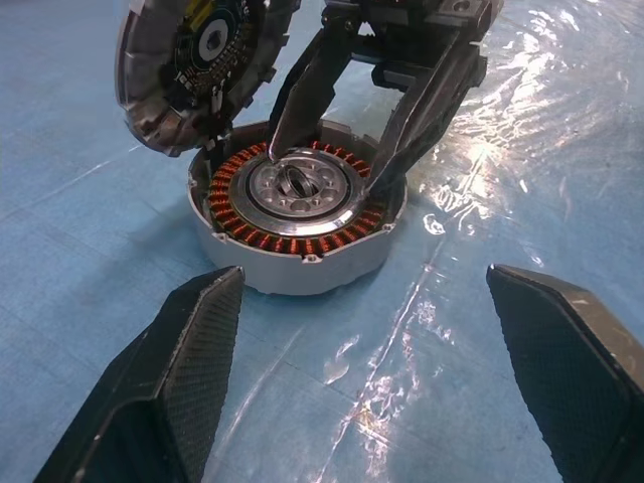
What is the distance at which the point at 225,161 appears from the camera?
174 millimetres

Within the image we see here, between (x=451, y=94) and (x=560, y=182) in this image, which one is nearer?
(x=451, y=94)

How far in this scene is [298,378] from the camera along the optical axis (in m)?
0.14

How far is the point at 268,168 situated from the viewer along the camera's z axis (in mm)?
172

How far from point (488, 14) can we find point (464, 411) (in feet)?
0.50

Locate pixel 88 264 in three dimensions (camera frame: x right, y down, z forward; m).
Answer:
(-0.104, 0.009, 0.174)

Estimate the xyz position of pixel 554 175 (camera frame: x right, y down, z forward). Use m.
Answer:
(0.140, -0.041, 0.239)

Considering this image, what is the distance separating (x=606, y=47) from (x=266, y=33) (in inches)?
15.43

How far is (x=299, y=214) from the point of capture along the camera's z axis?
15.8 cm

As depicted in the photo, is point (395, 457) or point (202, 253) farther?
point (202, 253)

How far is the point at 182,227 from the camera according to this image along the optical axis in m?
0.19

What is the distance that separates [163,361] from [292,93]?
0.462ft

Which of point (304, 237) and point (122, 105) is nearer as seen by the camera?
point (122, 105)

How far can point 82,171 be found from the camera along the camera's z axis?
8.45 inches

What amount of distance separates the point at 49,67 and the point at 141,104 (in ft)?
0.78

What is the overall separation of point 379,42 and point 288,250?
0.11m

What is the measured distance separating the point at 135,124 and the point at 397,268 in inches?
4.73

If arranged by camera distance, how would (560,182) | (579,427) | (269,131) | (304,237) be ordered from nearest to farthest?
(579,427) → (304,237) → (269,131) → (560,182)

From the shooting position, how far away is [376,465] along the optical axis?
0.13 metres

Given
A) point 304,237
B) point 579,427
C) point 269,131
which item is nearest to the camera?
point 579,427

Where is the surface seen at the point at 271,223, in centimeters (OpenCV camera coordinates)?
(-2.0, -0.8, 15.4)

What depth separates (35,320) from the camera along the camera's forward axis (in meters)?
0.15

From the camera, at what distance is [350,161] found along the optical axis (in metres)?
0.18
